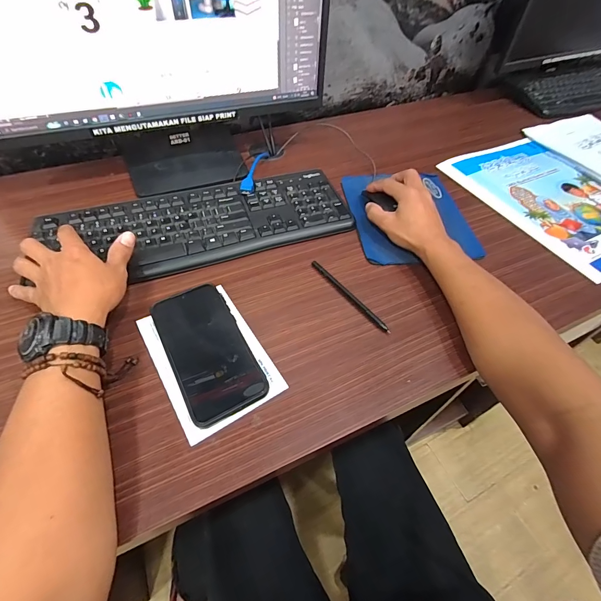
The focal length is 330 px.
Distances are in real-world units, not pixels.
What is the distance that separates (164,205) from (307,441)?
38.6cm

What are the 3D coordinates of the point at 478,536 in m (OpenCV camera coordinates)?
(0.491, 0.651, 0.919)

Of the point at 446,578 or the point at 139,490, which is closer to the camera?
the point at 139,490

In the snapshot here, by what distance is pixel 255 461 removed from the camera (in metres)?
0.304

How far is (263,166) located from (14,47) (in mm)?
351

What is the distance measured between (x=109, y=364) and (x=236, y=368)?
137 mm

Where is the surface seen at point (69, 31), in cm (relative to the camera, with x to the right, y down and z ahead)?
(-28.3, -32.9, 40.7)

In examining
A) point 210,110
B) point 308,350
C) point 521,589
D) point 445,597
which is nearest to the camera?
point 308,350

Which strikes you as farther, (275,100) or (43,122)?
(275,100)

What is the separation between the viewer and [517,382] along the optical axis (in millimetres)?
319

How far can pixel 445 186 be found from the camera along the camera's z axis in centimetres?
57.8

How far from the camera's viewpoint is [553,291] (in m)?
0.451

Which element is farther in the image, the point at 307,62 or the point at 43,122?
the point at 307,62

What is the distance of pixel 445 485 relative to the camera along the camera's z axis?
100.2 centimetres

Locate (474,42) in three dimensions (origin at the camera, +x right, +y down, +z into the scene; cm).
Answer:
(41.3, -61.2, 79.0)

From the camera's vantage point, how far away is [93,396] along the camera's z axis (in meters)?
0.282

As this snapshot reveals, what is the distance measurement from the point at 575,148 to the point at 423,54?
0.390 metres

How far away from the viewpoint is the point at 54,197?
0.528 meters

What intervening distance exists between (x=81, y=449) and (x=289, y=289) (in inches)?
10.45

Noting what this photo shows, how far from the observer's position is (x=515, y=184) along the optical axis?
1.922 ft

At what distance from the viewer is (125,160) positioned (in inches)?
22.82

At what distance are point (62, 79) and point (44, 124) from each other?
0.227 ft

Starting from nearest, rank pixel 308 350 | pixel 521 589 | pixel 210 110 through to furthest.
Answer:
pixel 308 350
pixel 210 110
pixel 521 589
